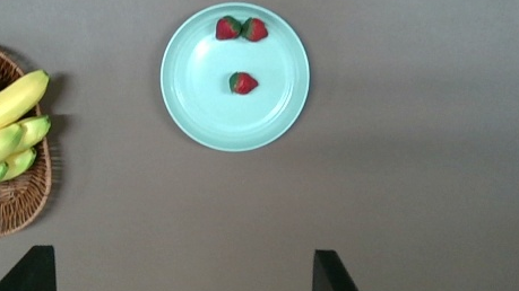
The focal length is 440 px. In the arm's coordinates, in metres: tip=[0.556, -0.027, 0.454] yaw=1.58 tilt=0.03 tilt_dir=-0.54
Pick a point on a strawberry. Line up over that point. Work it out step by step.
Strawberry: pixel (243, 82)
Going straight down, the gripper lands at: (211, 116)
Error right in the image ≈ 0.043 m
Error up in the image ≈ 0.048 m
Image right, in the arm's axes = (cos(yaw), sin(yaw)) = (cos(1.58), sin(1.58)) = (-0.009, 1.000)
Image up, in the arm's axes = (-sin(yaw), cos(yaw)) = (-1.000, -0.009)
Move = error right × image right + error up × image up = 0.043 × (-0.009, 1.000) + 0.048 × (-1.000, -0.009) = (-0.048, 0.043) m
Goal = tip + move = (0.556, -0.027) + (-0.048, 0.043) = (0.508, 0.016) m
Distance to move = √((-0.048)² + 0.043²) = 0.064 m
Lined up before moving (within 0.02 m)? 0.064 ≥ 0.02, so no
